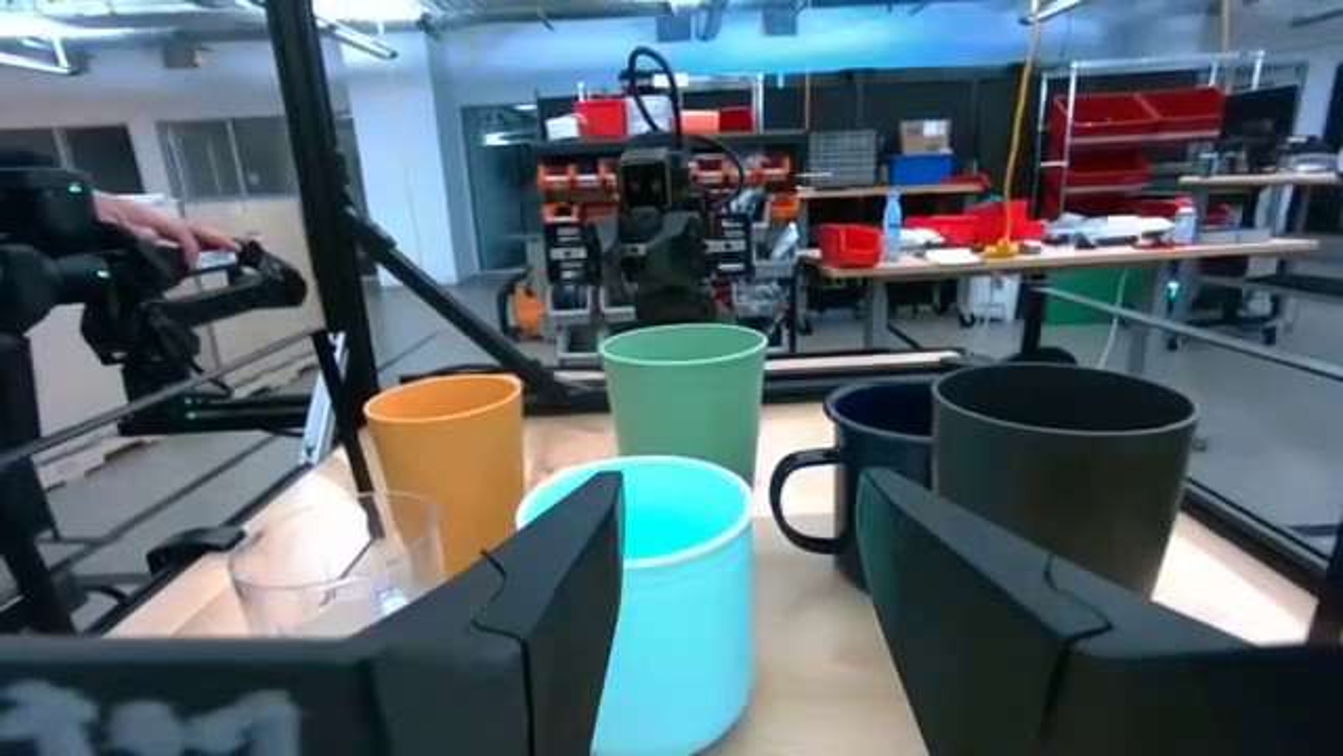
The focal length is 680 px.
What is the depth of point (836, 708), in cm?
26.6
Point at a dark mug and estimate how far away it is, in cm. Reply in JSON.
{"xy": [888, 410], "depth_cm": 38.4}
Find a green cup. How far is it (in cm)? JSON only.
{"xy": [683, 368], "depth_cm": 31.0}
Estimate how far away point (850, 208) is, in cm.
446.4
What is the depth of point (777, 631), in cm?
31.4
